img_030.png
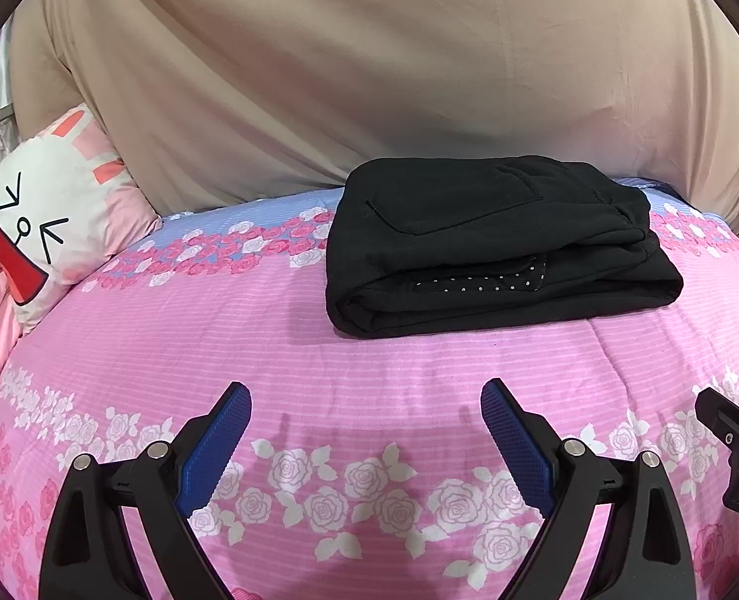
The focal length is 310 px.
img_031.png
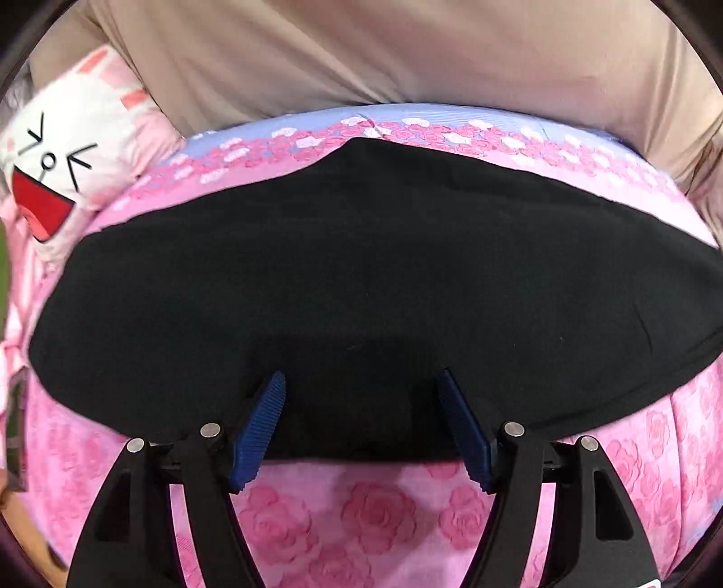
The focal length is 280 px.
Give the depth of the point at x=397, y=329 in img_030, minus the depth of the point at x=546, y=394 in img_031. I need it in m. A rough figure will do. 0.08 metres
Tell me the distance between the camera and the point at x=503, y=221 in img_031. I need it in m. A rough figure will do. 0.17 metres
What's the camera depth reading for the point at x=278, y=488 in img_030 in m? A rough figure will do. 0.14 metres
